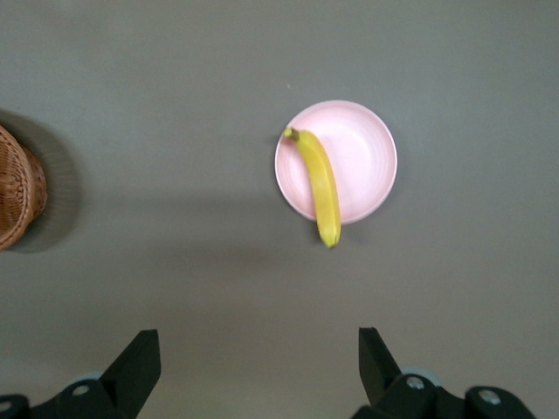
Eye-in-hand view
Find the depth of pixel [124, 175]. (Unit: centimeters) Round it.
60 cm
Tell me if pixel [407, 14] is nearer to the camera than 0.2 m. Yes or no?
no
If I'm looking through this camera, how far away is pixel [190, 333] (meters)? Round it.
0.64 m
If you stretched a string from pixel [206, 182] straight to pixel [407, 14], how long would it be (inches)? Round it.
17 in
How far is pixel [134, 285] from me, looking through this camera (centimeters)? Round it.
64 cm
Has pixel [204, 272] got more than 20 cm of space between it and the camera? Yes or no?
yes
